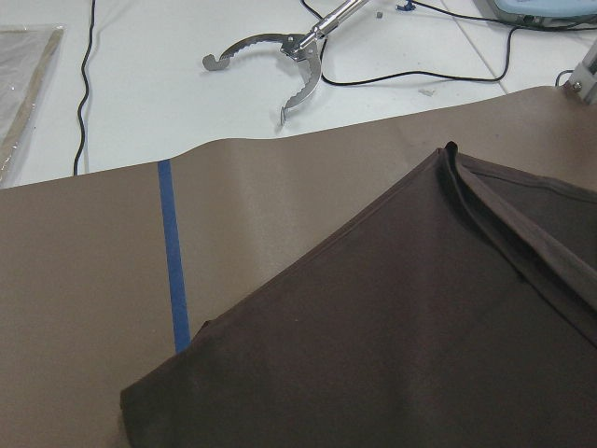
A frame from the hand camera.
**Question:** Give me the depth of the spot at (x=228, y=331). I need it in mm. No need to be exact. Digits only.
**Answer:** 275

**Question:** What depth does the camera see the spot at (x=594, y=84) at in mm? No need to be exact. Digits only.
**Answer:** 366

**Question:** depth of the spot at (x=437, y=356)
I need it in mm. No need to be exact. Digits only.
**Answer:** 275

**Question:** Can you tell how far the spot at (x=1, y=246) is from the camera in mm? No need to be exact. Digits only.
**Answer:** 315

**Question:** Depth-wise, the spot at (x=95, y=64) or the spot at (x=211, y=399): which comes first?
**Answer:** spot at (x=211, y=399)

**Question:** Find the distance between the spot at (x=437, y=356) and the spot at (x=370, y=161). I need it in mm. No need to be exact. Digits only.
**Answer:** 160

